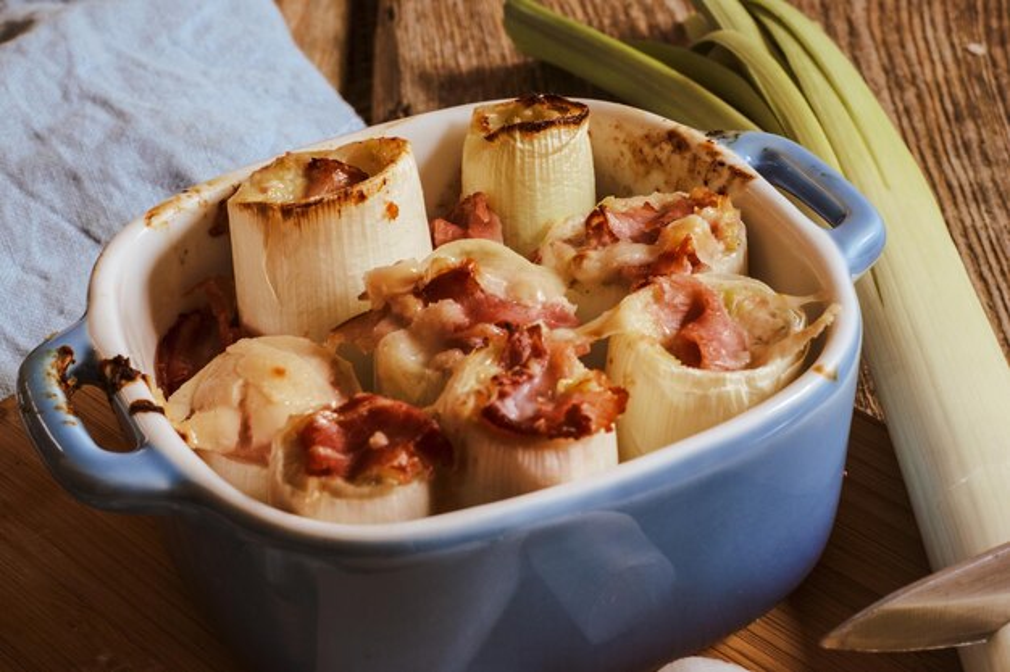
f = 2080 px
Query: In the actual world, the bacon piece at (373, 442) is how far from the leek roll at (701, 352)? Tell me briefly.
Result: Close to 0.076 m.
